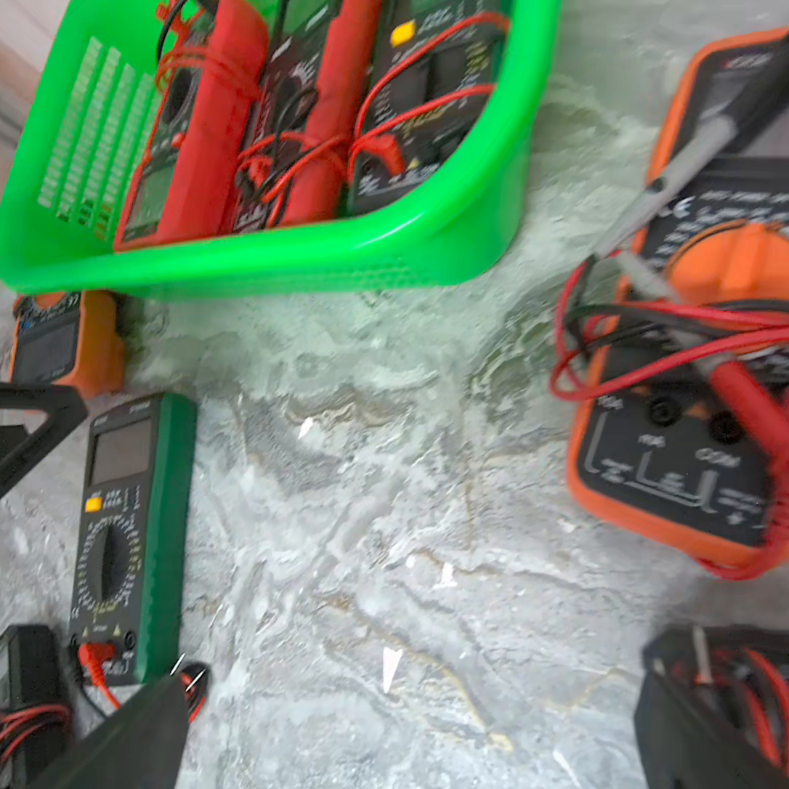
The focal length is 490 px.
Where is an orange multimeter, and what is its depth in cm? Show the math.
Pixel: (67, 346)
Opposite edges: (14, 345), (123, 345)
Span in pixels = 123 - 14 = 109 px
True span ≈ 8.5 cm
Distance = focal length * true span / span in pixels = 490 * 8.5 / 109 = 38.2 cm
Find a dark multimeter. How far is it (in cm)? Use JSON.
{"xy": [131, 549], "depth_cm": 30.5}
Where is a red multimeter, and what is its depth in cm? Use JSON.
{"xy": [179, 201], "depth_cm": 30.0}
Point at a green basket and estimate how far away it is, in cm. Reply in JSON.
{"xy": [87, 77], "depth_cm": 36.0}
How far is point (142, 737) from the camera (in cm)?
7.9
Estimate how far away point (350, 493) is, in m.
0.270
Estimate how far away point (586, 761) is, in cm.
19.0
